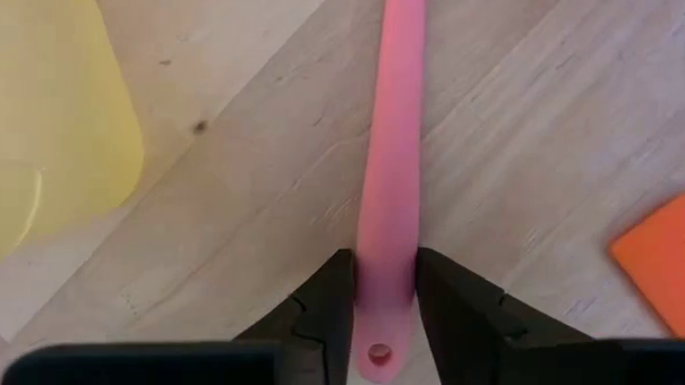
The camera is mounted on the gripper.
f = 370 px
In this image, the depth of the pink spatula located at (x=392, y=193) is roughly 10.1 cm.
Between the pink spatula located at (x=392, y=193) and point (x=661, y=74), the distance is 8.5 cm.
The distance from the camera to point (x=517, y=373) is 5.4 cm.
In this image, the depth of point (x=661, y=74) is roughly 10.3 cm.
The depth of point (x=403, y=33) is 9.8 cm.
